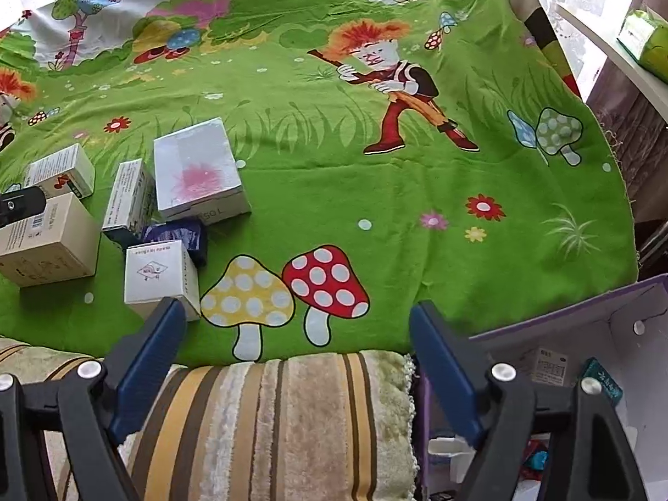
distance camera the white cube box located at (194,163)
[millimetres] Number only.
257

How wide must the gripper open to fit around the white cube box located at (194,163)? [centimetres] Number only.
6.4

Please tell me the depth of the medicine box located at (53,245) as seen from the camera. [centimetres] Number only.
20.1

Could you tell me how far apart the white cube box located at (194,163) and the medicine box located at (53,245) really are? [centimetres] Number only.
13.0

